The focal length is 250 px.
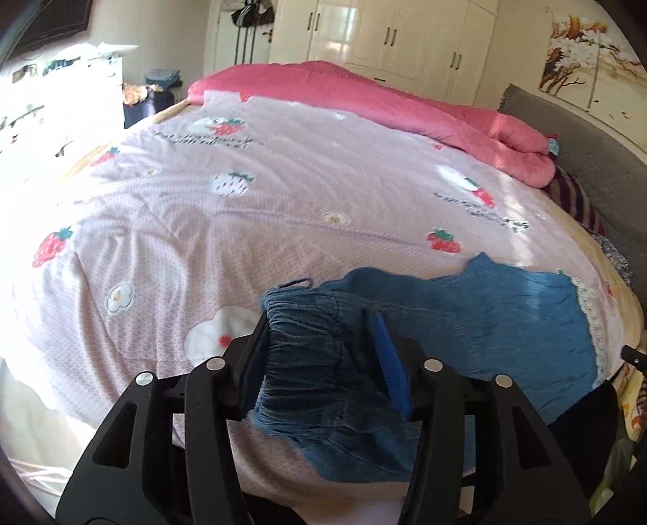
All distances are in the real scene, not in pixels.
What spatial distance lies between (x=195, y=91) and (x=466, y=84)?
2.903m

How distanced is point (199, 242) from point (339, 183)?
22.4 cm

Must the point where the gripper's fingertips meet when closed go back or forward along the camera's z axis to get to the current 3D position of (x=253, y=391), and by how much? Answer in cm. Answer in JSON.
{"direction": "back", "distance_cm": 5.3}

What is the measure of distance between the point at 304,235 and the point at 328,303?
136mm

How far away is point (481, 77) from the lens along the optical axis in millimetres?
1907

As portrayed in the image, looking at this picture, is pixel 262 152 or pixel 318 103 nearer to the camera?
pixel 262 152

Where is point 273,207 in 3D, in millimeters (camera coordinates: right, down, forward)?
(-60, -60, 294)

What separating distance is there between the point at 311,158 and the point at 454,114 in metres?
1.025

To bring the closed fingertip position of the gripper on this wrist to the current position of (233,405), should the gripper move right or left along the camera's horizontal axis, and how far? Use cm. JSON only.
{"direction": "left", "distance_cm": 2.6}

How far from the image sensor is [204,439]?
43mm

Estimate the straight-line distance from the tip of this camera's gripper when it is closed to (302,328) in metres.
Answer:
0.011

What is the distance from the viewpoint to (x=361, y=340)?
0.457ft

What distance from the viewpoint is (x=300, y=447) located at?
12.8 centimetres

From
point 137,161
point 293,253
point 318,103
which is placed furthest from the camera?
point 318,103

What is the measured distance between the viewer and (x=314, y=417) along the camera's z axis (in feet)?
0.395

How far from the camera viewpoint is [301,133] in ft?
1.624

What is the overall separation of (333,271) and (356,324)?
3.97 inches

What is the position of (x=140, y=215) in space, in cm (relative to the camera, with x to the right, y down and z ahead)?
(-22.0, -5.1, 23.8)

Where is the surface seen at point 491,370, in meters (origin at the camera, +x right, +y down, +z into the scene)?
(0.149, 0.100, 0.167)

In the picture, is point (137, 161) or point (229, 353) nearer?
point (229, 353)

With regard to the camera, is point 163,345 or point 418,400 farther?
point 163,345

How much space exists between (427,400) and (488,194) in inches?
22.88

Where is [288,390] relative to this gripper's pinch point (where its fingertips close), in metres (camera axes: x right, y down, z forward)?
(-0.018, 0.036, -0.013)

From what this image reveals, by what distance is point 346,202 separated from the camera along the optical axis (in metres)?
0.334

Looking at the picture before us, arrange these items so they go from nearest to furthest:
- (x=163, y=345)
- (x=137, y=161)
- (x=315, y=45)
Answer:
1. (x=163, y=345)
2. (x=137, y=161)
3. (x=315, y=45)

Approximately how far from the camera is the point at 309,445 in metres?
0.124

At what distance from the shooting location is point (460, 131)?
2.206ft
